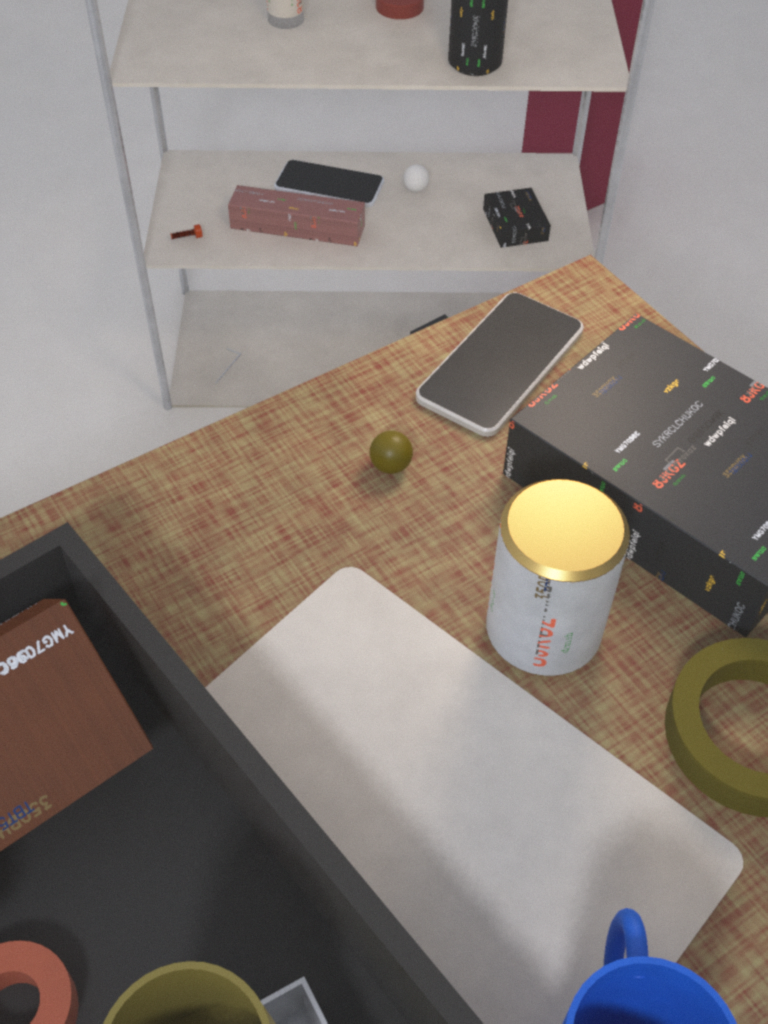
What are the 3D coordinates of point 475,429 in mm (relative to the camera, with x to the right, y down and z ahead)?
(67, -60, 861)

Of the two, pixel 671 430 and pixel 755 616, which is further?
pixel 671 430

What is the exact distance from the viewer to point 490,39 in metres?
1.395

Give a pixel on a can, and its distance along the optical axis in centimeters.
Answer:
(555,575), 65.3 centimeters

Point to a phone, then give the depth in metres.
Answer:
(499, 364), 0.898 metres

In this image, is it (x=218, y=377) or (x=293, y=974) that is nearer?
(x=293, y=974)

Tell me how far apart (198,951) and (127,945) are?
38mm

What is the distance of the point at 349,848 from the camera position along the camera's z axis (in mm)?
665

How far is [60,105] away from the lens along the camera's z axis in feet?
7.790

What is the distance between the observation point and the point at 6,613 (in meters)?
0.711

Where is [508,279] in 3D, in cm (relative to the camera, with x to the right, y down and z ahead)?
(21.7, -40.5, 205.7)

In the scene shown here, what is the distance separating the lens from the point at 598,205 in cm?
218.3

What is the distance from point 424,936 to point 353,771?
0.342 feet

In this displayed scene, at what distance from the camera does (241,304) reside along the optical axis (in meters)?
2.001

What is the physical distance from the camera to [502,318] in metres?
0.931

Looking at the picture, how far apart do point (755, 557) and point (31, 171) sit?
188.2cm

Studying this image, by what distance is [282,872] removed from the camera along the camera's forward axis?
0.654 meters

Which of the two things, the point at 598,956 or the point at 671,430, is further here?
the point at 671,430

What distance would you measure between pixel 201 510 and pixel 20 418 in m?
1.121
